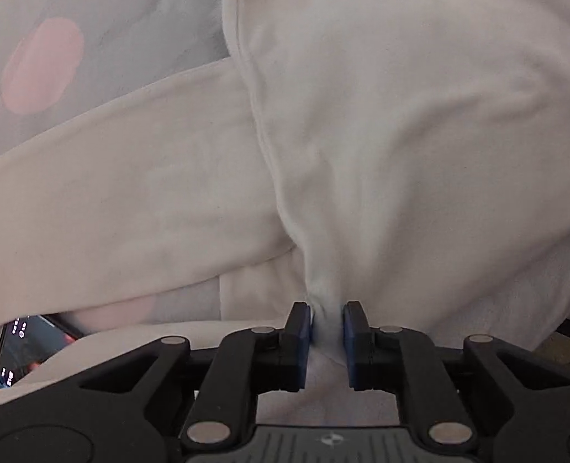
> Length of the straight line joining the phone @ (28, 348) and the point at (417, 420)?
About 9.0 inches
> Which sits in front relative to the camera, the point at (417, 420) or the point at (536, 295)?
The point at (417, 420)
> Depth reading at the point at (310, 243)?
About 6.6 inches
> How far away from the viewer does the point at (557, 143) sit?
About 6.7 inches
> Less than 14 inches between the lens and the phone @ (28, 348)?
Yes
